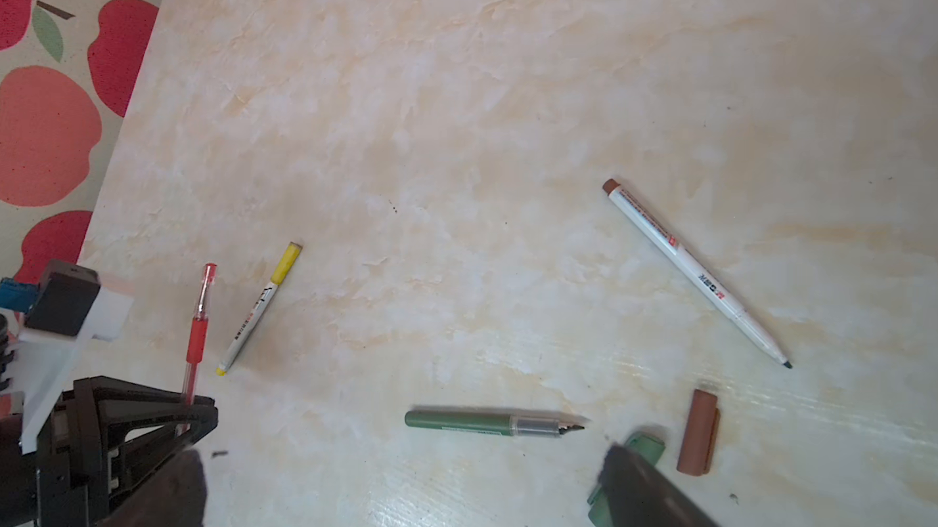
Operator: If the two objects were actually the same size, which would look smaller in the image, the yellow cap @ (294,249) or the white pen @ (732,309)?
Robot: The yellow cap.
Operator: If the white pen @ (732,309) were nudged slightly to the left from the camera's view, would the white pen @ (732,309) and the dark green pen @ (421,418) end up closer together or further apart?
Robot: Closer together.
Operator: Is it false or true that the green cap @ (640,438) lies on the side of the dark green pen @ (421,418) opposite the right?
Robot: False.
